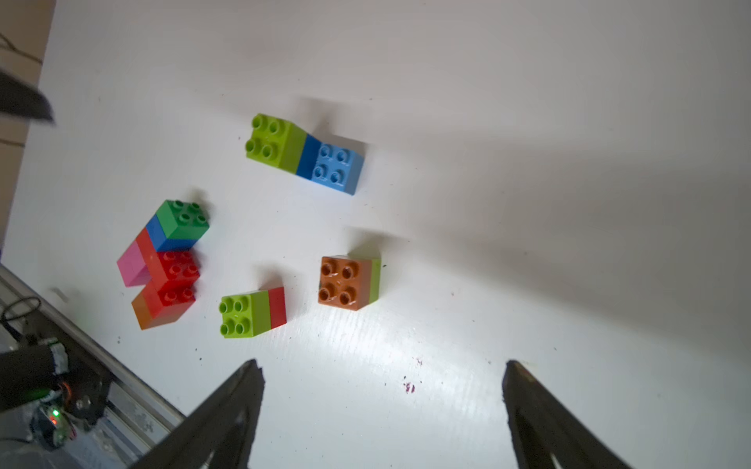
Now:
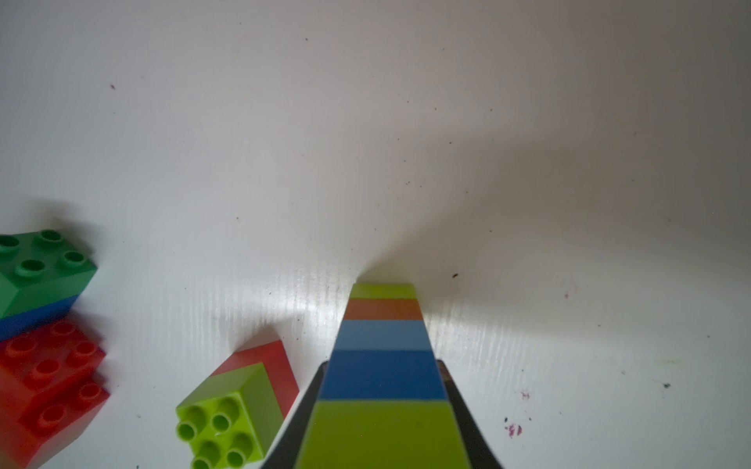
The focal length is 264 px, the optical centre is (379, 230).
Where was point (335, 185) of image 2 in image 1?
[326, 203]
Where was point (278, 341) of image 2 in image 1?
[282, 287]
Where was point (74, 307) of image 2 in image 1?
[193, 246]
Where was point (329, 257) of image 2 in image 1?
[316, 243]
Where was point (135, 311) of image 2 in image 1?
[219, 254]
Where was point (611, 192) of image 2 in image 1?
[487, 232]
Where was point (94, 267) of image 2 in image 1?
[208, 226]
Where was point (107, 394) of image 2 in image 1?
[194, 299]
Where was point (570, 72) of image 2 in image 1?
[465, 156]
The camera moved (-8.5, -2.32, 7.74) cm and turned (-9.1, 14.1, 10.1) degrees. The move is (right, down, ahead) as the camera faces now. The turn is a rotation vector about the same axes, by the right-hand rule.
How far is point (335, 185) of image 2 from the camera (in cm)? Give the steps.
Match in image 1: (326, 203)
Lens distortion: small
With the camera's turn undone = (326, 203) rotated by (9.1, -14.1, -10.1) degrees = (242, 172)
Disparity in x = 242 - 335 = -93 px
Pixels from centre = 242 - 379 = -137 px
Depth = (focal length × move right - pixels from centre × move ahead) / disparity = (264 × (-8.5) - (-137) × 7.74) / (-93) = (-2244 - (-1060.38)) / (-93) = -1183.62 / (-93) = 12.7 cm
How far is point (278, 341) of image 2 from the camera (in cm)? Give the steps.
Match in image 1: (282, 287)
Lens distortion: small
With the camera's turn undone = (282, 287) rotated by (9.1, -14.1, -10.1) degrees = (213, 272)
Disparity in y = 272 - 341 = -69 px
Pixels from centre = 272 - 230 = 42 px
Depth = (focal length × move down - pixels from centre × move ahead) / disparity = (264 × (-2.32) - 42 × 7.74) / (-69) = (-612.48 - 325.08) / (-69) = -937.56 / (-69) = 13.6 cm
